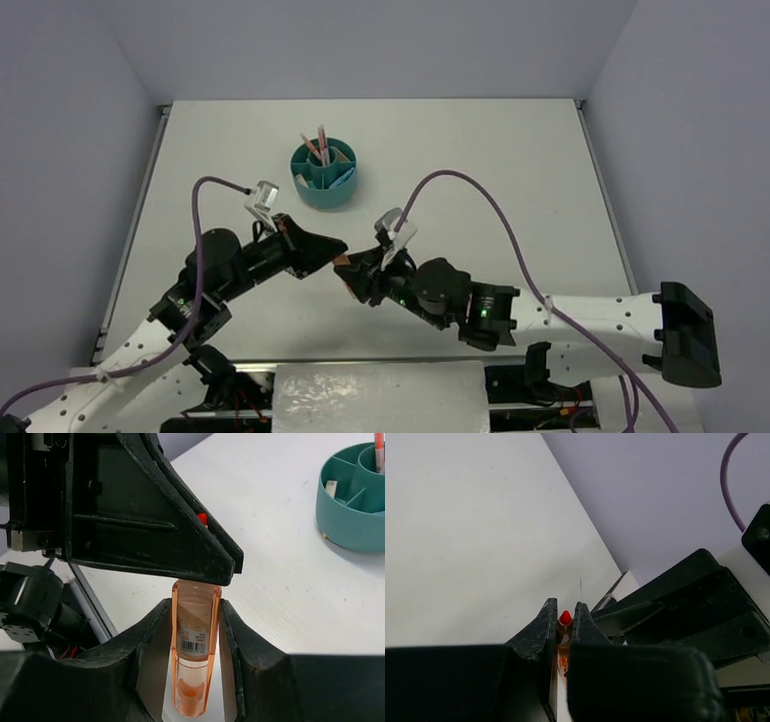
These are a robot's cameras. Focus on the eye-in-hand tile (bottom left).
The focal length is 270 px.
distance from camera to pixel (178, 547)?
5 inches
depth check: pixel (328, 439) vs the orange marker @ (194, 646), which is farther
Pixel (328, 439)
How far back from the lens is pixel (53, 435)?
5 inches
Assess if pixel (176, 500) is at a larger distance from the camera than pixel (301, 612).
No
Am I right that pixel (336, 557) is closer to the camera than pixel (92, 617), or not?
Yes
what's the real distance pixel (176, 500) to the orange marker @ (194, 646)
3 inches
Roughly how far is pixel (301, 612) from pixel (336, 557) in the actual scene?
4 inches
